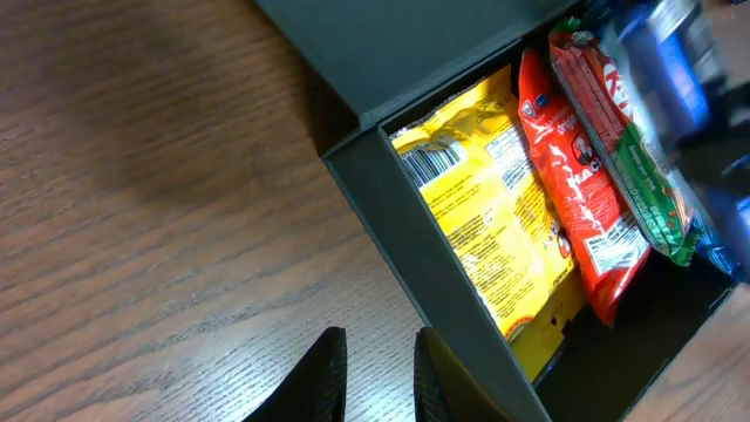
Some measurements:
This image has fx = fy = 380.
(1) The barcode @ x=428, y=163, left or right of the fingertips, and how much? Answer in a sentence.
Solution: It's 2.5 cm right.
(2) Tell me whether the packet @ x=462, y=150 is left or right of the end effector. Answer in a sentence.
Solution: I'm going with right.
(3) Approach-axis distance from fingertips to the barcode @ x=428, y=163, please. Answer in a sentence.
Solution: It's 10.7 cm.
(4) What forward distance along the tool axis separates the fingertips from the packet @ x=462, y=150? Tell me briefly.
Solution: 11.3 cm ahead.
